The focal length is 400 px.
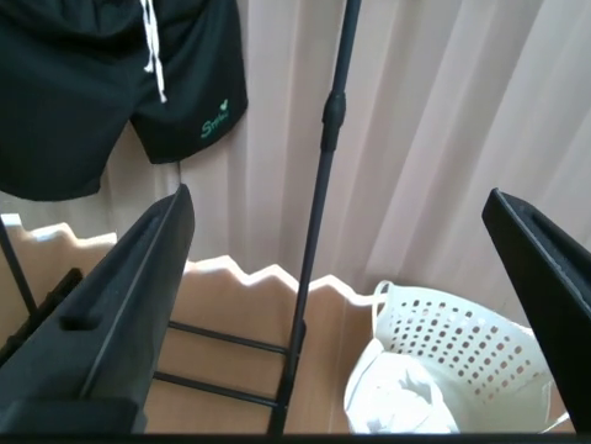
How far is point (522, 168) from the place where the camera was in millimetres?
999

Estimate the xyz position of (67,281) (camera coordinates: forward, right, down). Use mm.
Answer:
(1262, -715, 188)

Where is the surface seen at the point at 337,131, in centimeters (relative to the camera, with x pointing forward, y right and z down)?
(63.8, 6.9, -14.5)

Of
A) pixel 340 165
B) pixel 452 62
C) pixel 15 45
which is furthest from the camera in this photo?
pixel 340 165

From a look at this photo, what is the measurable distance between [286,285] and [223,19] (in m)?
0.91

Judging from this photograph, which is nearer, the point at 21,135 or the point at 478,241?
the point at 21,135

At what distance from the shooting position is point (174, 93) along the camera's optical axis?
75.8 cm

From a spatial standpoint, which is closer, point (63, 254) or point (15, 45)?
point (15, 45)

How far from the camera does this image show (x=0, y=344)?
3.634ft

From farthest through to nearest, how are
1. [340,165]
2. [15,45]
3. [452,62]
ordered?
1. [340,165]
2. [452,62]
3. [15,45]

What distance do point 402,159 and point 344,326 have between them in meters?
0.59

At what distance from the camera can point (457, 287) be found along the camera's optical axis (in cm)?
130.9

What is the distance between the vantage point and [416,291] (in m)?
1.03

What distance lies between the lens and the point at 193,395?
1085 millimetres

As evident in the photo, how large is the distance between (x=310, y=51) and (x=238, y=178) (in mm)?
425

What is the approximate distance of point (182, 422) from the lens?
1018 millimetres

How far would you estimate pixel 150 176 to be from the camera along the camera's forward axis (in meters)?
1.24

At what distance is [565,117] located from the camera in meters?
0.90

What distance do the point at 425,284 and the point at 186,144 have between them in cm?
90.0

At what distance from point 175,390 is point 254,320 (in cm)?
32.1

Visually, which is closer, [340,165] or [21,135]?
[21,135]

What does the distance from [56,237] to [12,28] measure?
1009 millimetres

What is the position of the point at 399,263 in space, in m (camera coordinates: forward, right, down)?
(1.295, 0.343, 0.137)
